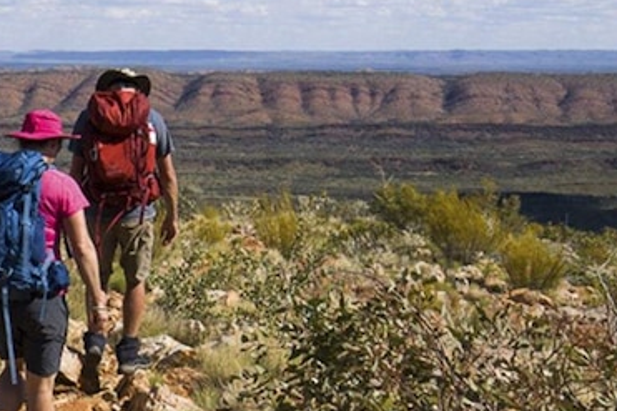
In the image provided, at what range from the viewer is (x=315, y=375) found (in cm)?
430

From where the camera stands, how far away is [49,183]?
4175 millimetres

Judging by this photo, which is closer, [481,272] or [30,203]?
[30,203]

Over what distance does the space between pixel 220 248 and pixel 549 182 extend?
71.9 m

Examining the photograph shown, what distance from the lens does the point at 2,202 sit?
13.5 feet

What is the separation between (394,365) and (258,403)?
150 centimetres

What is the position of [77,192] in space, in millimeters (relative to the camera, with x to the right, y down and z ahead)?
(-975, -56, 4272)

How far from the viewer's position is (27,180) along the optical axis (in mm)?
4044

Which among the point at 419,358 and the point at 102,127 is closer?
the point at 419,358

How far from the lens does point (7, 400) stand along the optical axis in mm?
4281

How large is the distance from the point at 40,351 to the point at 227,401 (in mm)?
1478

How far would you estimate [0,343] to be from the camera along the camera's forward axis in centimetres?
426

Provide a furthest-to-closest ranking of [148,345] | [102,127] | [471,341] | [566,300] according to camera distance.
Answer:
[566,300], [148,345], [102,127], [471,341]

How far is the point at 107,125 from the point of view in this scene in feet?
17.0

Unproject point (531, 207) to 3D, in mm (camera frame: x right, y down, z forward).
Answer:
(12731, 112, 62267)

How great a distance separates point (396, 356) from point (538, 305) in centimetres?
547

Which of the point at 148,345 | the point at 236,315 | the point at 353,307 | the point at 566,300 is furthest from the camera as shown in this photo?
the point at 566,300

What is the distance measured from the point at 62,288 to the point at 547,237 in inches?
435

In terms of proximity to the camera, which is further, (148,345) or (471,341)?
(148,345)

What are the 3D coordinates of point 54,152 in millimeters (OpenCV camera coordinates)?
(-1088, -228, 4319)

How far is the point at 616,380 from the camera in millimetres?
3612

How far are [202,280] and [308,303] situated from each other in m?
3.94

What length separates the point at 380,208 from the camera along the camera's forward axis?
16.2 m
